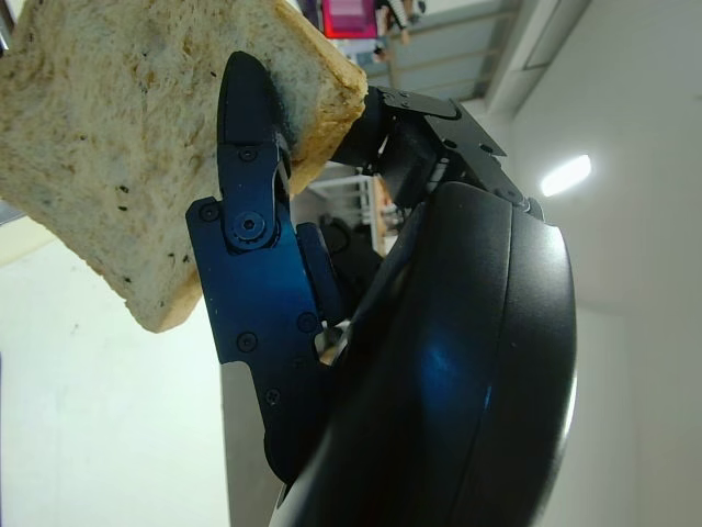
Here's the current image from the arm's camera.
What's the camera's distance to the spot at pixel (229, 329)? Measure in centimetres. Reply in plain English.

From the lens, the spot at pixel (229, 329) is about 7.2 cm away.

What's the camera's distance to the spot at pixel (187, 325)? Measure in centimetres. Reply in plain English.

From the lens, the spot at pixel (187, 325) is about 52.2 cm away.

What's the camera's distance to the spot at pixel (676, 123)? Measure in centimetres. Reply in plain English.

From the lens, the spot at pixel (676, 123) is about 241.3 cm away.

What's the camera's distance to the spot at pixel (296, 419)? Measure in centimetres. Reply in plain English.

From the lens, the spot at pixel (296, 419) is about 6.9 cm away.

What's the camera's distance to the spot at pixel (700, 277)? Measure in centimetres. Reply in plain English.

From the lens, the spot at pixel (700, 277) is about 230.3 cm away.

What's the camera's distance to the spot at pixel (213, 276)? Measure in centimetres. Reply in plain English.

From the lens, the spot at pixel (213, 276) is about 7.4 cm away.

